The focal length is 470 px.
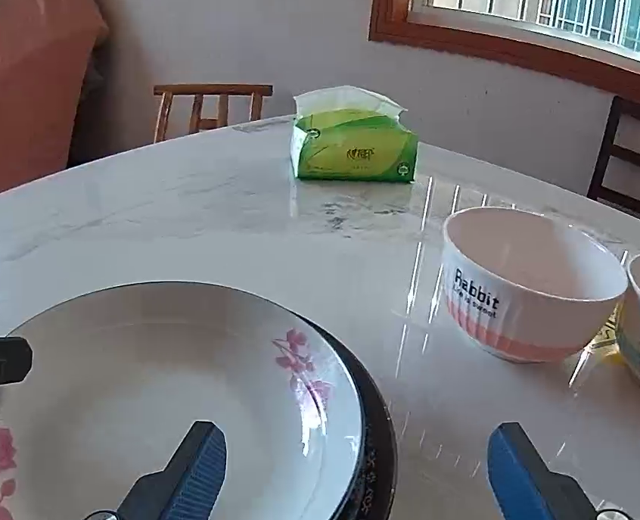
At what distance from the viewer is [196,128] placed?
4.859 ft

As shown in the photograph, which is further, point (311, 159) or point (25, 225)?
point (311, 159)

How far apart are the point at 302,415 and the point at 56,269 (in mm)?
253

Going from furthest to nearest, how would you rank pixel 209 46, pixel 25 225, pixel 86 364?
pixel 209 46, pixel 25 225, pixel 86 364

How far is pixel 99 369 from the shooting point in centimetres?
20.3

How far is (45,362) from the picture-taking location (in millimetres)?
191

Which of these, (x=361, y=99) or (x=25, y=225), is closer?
(x=25, y=225)

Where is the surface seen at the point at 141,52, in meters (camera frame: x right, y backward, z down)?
(-0.818, -1.872, -0.955)

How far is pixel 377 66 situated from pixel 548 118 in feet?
1.664

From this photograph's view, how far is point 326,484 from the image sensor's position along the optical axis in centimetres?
14.4

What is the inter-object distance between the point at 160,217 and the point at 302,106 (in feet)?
0.684

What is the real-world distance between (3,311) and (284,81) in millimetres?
1369

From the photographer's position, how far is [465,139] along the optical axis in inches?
46.90

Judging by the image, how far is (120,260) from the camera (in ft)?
1.113

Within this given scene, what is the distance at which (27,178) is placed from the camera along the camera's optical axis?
6.047 feet

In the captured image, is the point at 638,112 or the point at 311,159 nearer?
the point at 311,159

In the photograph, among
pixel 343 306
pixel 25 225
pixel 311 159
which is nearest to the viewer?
pixel 343 306

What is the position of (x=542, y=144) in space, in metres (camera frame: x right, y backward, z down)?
(0.554, -1.065, -0.306)

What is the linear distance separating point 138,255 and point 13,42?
200.6 centimetres

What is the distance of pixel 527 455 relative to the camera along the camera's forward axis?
8.9cm

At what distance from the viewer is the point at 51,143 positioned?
186.9 cm

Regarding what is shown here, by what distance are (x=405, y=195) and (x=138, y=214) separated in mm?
271

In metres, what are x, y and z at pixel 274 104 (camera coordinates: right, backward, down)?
(-0.159, -1.542, -0.534)
